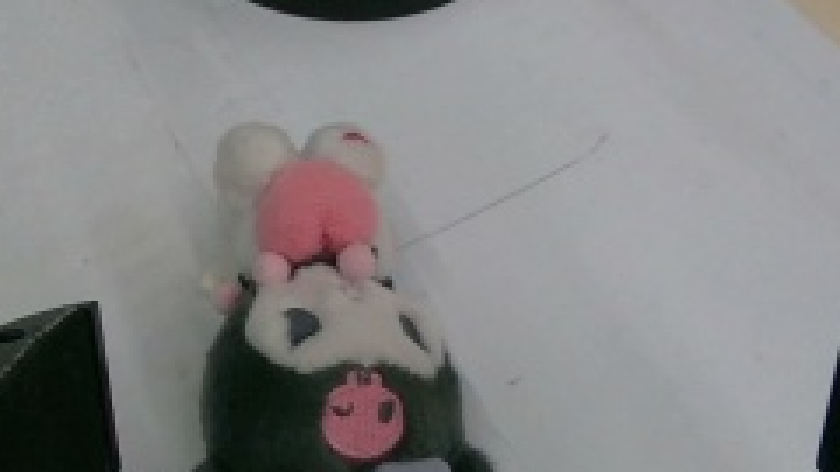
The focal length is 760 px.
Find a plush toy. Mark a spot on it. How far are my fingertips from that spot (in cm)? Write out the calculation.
Where the fingertips would meet: pixel (444, 344), depth ≈ 11.2 cm
Plush toy: pixel (299, 215), depth ≈ 18.1 cm
Forward = object depth - fingertip depth = 18.1 - 11.2 = 6.9 cm
Right of the fingertips ≈ -2.9 cm
Down from the fingertips ≈ -2.7 cm
Straight-line distance = √(forward² + right² + down²) = √(6.9² + (-2.9)² + (-2.7)²) = 8.0 cm
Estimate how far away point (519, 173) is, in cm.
25.7
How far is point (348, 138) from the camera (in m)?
0.203
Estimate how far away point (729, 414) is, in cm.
21.8
